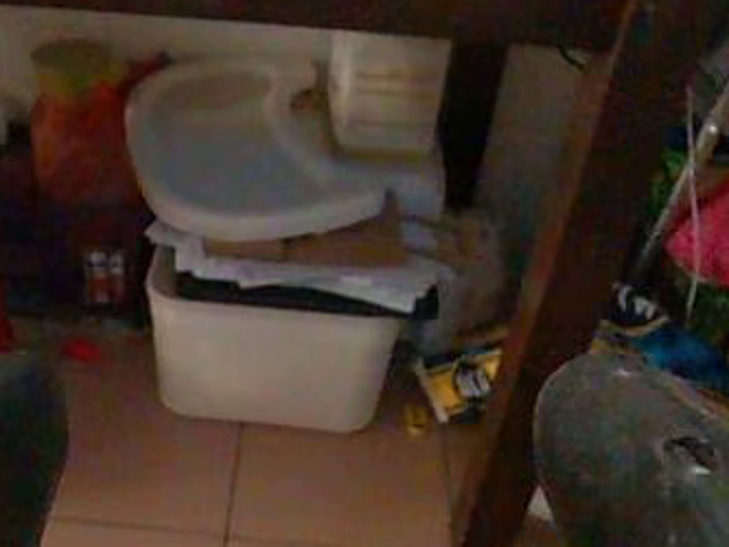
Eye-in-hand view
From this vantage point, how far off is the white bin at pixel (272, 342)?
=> It's 1.030 meters away.
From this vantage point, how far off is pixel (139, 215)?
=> It's 1.177 meters away.
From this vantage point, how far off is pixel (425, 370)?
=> It's 1.125 meters away.
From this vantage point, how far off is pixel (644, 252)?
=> It's 1.154 meters away.
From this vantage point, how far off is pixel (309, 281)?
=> It's 1.004 meters away.
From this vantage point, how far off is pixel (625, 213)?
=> It's 0.753 meters away.
